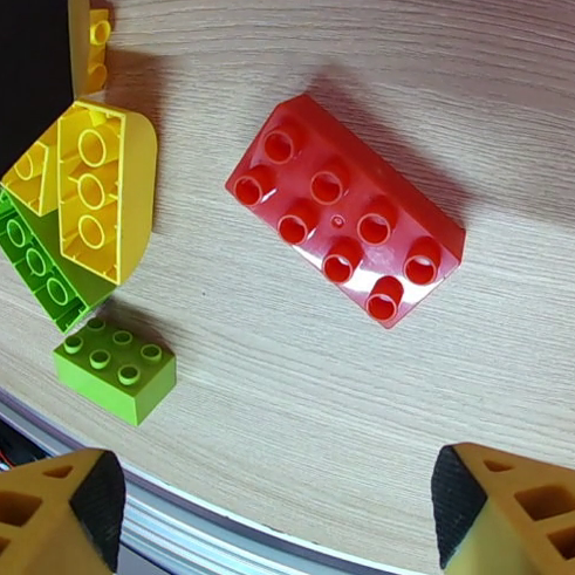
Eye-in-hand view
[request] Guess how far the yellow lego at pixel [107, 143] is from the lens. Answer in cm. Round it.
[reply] 15 centimetres.
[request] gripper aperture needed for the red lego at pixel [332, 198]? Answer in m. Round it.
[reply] 0.03 metres.
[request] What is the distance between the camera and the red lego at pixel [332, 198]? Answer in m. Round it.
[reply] 0.13 metres.
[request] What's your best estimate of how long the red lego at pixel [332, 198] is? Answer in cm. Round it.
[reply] 6 centimetres.
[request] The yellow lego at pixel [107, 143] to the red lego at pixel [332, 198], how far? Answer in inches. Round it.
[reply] 3 inches.
